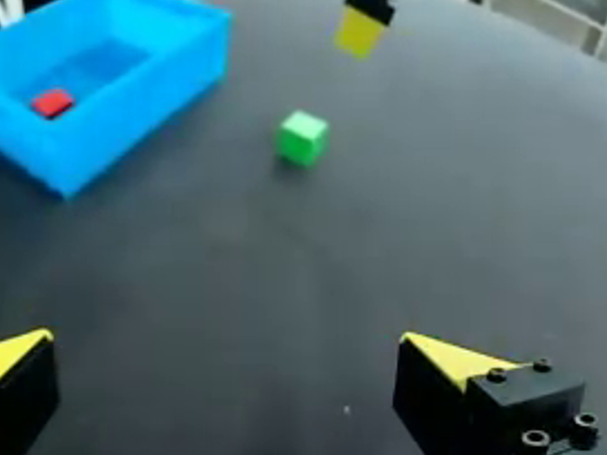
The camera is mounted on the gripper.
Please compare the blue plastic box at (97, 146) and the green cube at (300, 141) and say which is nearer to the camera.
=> The blue plastic box.
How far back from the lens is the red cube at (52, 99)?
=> 343 mm.
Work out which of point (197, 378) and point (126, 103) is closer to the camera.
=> Point (197, 378).
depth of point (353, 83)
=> 495 mm.
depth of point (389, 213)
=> 368 mm.
